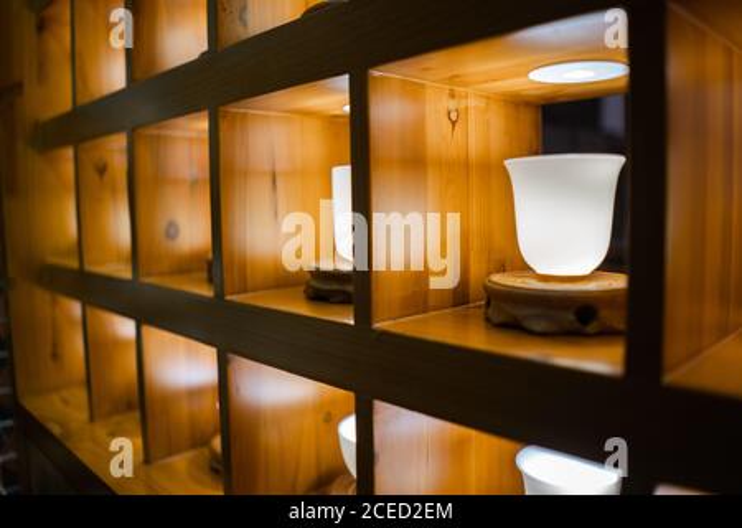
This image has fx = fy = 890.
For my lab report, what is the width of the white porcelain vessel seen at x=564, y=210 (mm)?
94
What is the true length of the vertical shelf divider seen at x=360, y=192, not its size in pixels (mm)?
198
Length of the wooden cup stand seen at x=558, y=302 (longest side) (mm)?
102
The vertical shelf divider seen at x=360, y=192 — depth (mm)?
688
